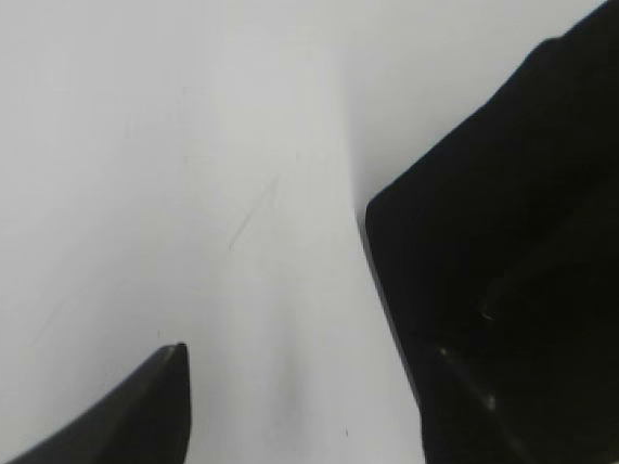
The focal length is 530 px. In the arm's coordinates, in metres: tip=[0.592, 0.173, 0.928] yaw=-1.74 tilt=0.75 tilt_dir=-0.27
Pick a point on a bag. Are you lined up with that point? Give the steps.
Bag: at (513, 216)
Going straight down, the gripper lands at: (271, 419)
Error right in the picture ~ 0.077 m
Error up in the picture ~ 0.064 m
Picture right, in the arm's axes = (cos(yaw), sin(yaw)) = (cos(-1.74), sin(-1.74)) = (-0.168, -0.986)
Picture up, in the arm's axes = (-sin(yaw), cos(yaw)) = (0.986, -0.168)
Move = error right * picture right + error up * picture up = 0.077 * (-0.168, -0.986) + 0.064 * (0.986, -0.168) = (0.050, -0.087) m
Target = tip + move = (0.592, 0.173) + (0.050, -0.087) = (0.642, 0.086) m
Length of the move = sqrt(0.050**2 + (-0.087)**2) = 0.100 m
Lined up (within 0.02 m)? 0.100 >= 0.02, so no
